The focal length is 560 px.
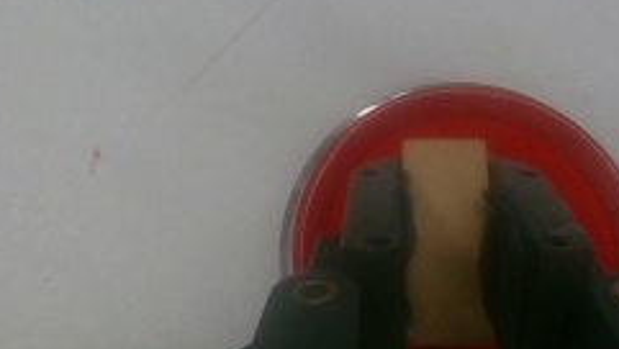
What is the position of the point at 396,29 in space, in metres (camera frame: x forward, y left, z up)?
(0.151, -0.024, 0.039)

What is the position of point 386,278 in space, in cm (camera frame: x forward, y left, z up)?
(7.5, -1.1, -1.4)

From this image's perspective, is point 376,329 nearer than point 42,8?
Yes

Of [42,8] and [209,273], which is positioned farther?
[42,8]

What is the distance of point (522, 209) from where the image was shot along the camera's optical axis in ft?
0.257

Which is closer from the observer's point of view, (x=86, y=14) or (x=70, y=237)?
(x=70, y=237)

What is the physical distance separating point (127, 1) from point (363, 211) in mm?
108

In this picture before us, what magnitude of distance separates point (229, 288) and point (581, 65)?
0.108 meters

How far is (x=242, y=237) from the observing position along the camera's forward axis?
0.134 metres

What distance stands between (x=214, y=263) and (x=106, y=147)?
40 mm

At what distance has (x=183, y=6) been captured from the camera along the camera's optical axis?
158mm

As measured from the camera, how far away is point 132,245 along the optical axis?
135 millimetres

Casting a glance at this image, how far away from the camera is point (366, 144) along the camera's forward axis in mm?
124

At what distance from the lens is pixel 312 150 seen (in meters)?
0.140

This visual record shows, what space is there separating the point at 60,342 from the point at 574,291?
0.108m

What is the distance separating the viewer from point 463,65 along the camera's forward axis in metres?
0.145

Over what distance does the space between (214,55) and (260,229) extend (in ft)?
0.162

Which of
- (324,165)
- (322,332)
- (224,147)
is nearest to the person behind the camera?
(322,332)

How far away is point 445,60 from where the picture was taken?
0.146 metres

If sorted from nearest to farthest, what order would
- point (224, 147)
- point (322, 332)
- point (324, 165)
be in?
point (322, 332) → point (324, 165) → point (224, 147)

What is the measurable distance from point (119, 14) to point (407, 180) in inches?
4.02

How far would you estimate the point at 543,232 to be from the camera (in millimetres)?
73

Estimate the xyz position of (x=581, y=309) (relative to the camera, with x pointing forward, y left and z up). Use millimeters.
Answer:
(68, -36, -18)
